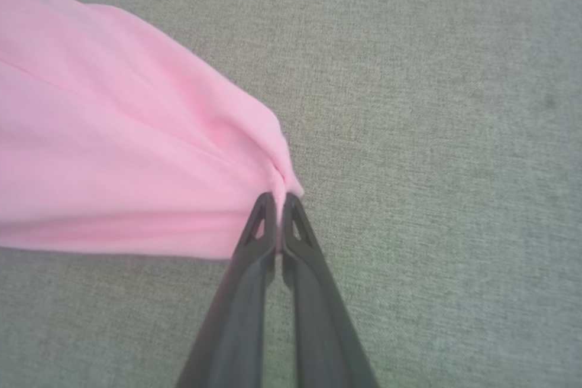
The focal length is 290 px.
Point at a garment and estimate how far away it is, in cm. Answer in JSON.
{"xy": [78, 143], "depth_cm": 12.8}
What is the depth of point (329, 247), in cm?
12.2
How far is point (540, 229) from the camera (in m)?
0.117
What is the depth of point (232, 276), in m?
0.070
